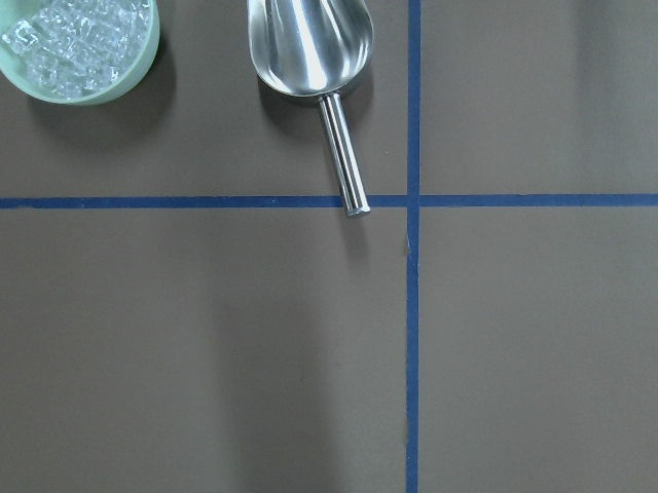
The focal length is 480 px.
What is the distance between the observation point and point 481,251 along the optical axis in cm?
39.5

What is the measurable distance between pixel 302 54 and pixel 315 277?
18.2 centimetres

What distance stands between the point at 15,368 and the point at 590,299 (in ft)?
1.633

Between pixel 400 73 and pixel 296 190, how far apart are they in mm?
131

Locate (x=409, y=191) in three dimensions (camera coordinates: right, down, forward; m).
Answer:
(0.067, -0.045, 0.399)

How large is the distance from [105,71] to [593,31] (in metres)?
0.396

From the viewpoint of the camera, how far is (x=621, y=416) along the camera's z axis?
38.7 centimetres

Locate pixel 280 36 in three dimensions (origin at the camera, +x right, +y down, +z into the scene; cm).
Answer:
(-4.0, -16.7, 38.0)

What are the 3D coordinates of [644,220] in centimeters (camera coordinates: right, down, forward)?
(25.6, -2.0, 38.6)

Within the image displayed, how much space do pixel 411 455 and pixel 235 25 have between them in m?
0.395

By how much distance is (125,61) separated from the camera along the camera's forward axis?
0.379 metres

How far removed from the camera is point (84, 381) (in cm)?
41.6

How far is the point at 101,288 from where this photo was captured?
416 millimetres

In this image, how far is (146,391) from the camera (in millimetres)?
413

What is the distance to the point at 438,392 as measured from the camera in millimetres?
397

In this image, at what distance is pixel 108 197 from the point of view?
41.6 cm

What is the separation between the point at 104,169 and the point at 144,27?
12.5 centimetres

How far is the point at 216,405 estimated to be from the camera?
1.341 ft
